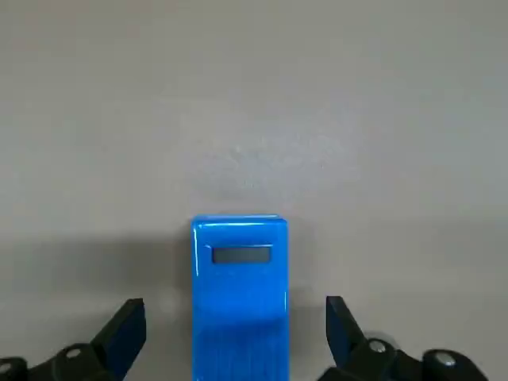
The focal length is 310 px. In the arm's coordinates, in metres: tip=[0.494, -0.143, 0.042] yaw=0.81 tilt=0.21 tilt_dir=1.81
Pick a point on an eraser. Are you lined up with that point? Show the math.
Eraser: pixel (240, 294)
Going straight down, the gripper lands at: (237, 297)
Gap right in the picture: about 0.001 m
Gap up in the picture: about 0.001 m
Picture right, in the arm's axes = (cos(yaw), sin(yaw)) = (cos(0.81), sin(0.81)) = (0.689, 0.724)
Picture up, in the arm's axes = (-sin(yaw), cos(yaw)) = (-0.724, 0.689)
Move = gap right * picture right + gap up * picture up = 0.001 * (0.689, 0.724) + 0.001 * (-0.724, 0.689) = (0.000, 0.001) m
Goal = tip + move = (0.494, -0.143) + (0.000, 0.001) = (0.494, -0.142) m
Length of the move = sqrt(0.000^2 + 0.001^2) = 0.001 m
Lined up (within 0.02 m)? 0.001 < 0.02, so yes
